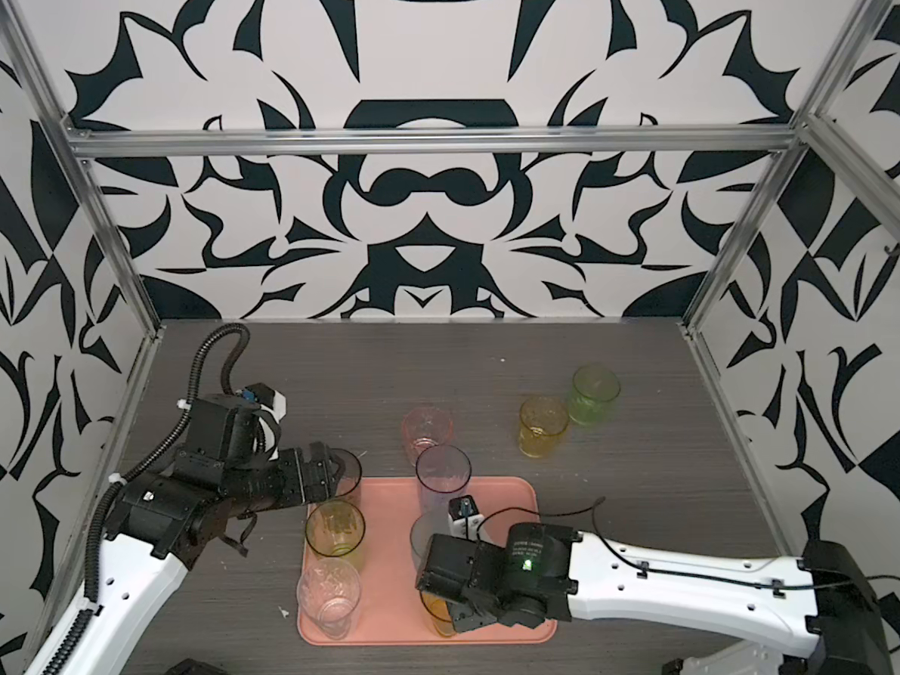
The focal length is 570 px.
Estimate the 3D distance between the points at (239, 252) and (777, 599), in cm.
104.1
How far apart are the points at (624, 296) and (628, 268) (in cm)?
7.8
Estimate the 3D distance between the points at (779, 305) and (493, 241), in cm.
52.6
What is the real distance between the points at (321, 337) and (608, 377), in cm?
60.5
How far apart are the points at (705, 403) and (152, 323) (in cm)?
116.2
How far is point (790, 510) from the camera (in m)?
0.98
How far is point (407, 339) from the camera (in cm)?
124.4
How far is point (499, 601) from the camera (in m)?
0.53
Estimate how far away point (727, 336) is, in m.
1.18
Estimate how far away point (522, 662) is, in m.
0.81
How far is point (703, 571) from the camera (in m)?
0.46
